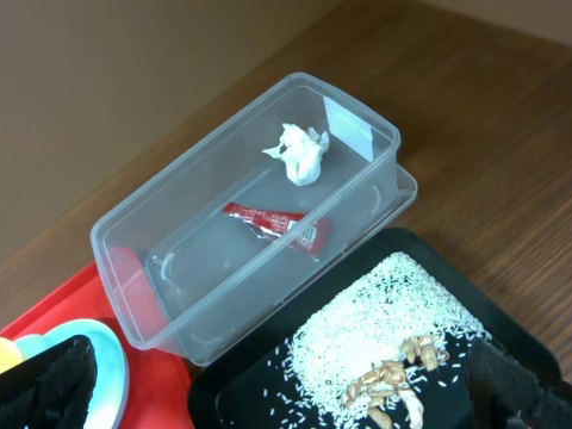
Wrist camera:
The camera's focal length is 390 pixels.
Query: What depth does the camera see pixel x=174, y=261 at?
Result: 0.499 metres, roughly.
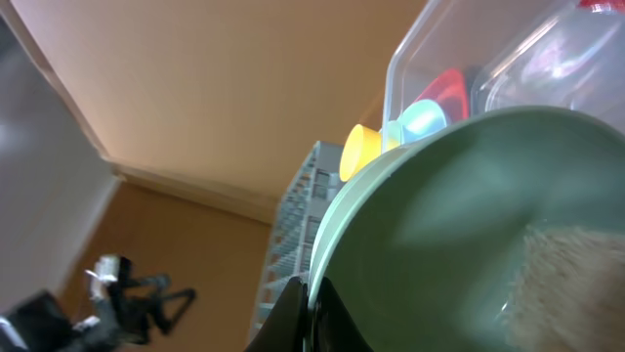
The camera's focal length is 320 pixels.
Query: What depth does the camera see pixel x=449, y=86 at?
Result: 0.331 metres, roughly.
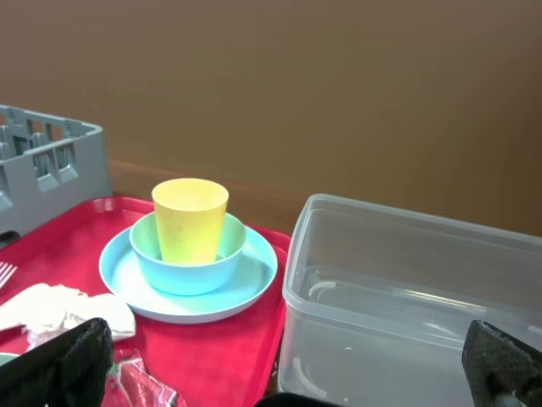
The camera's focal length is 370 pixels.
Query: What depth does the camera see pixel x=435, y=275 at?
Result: 0.398 metres, roughly.
